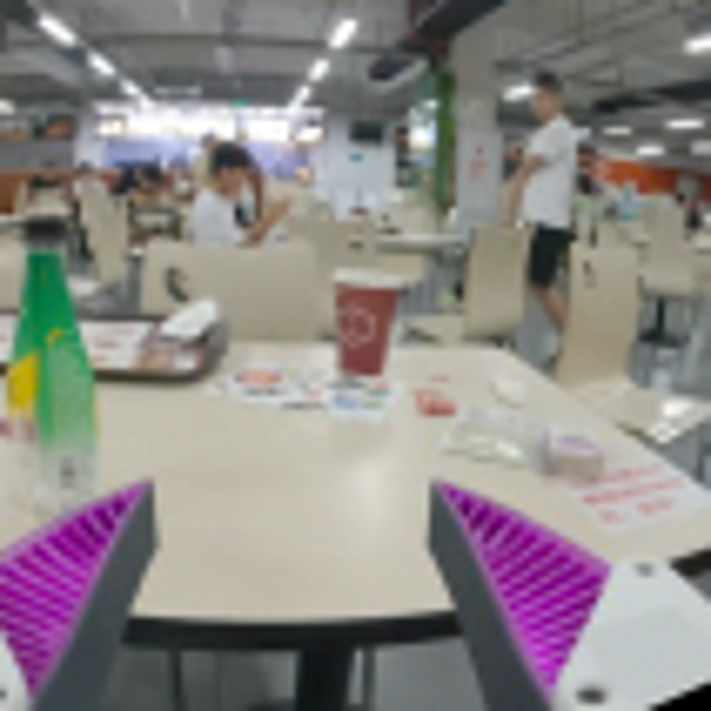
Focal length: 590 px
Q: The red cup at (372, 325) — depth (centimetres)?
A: Close to 74.0 cm.
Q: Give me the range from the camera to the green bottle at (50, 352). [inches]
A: Around 12.8 in.
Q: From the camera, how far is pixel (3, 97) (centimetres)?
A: Its depth is about 619.7 cm.
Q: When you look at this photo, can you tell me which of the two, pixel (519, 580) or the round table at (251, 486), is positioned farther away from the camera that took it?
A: Probably the round table at (251, 486).
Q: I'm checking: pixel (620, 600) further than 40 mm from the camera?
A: yep
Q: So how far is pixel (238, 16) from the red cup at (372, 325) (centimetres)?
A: 717.3 cm
